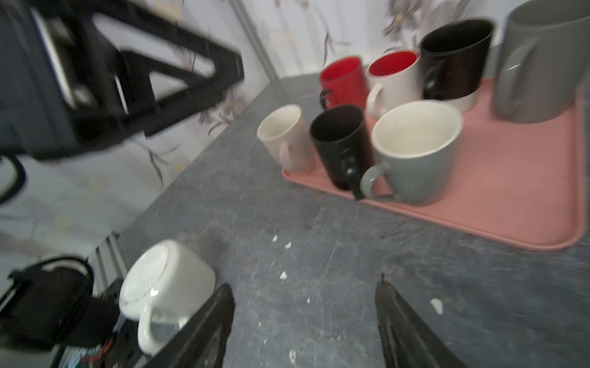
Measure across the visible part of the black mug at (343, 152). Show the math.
Physical span ≈ 13.5 cm
Edge pixels: (333, 108), (355, 199)
Apparent span = √((355 − 333)² + (199 − 108)²) = 94 px
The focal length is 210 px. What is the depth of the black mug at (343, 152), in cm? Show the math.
Depth = focal length × physical span ÷ apparent span = 210 × 13.5 ÷ 94 = 30.2 cm
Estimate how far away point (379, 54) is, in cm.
58.5
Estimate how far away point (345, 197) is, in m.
0.325
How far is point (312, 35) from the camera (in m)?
0.657
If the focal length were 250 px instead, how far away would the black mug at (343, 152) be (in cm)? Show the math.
Depth = focal length × physical span ÷ apparent span = 250 × 13.5 ÷ 94 = 35.9 cm
